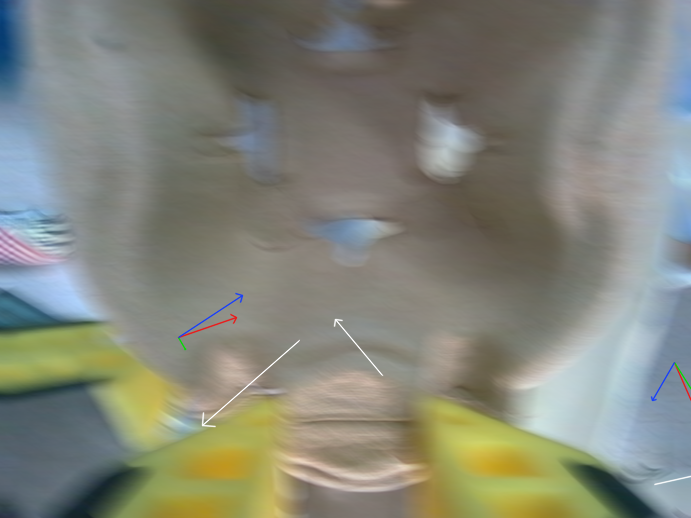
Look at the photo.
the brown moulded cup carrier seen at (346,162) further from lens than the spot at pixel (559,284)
Yes
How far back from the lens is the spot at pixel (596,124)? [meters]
Roughly 0.068 meters
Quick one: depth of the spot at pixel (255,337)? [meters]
Roughly 0.089 meters
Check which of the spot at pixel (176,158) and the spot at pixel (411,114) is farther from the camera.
The spot at pixel (411,114)
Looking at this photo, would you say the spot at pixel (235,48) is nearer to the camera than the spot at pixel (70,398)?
Yes
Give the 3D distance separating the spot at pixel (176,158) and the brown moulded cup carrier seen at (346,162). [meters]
Roughly 0.042 meters
